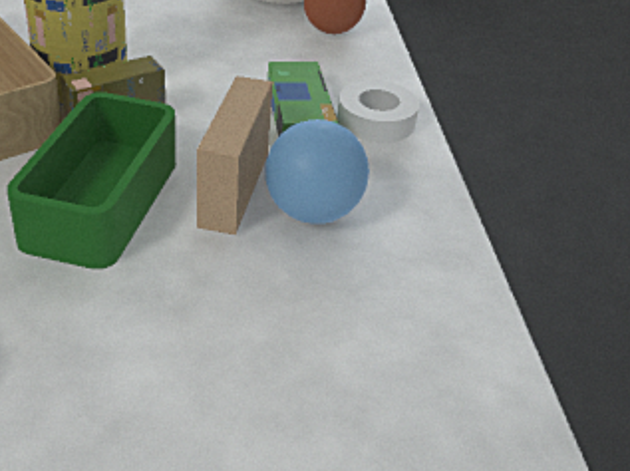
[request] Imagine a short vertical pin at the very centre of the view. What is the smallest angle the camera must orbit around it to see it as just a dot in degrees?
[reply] 50
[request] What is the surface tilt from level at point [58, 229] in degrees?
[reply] 90
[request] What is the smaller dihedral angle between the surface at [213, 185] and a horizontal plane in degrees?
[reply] 90
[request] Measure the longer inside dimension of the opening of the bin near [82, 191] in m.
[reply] 0.116
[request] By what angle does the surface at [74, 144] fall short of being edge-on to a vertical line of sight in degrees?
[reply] 0
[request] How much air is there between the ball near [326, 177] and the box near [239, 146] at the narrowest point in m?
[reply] 0.010
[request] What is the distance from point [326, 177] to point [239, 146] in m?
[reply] 0.056
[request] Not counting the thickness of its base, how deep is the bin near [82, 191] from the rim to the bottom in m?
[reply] 0.037
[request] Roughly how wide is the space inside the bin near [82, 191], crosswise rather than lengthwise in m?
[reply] 0.055
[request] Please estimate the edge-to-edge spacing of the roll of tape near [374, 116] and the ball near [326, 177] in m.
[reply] 0.068
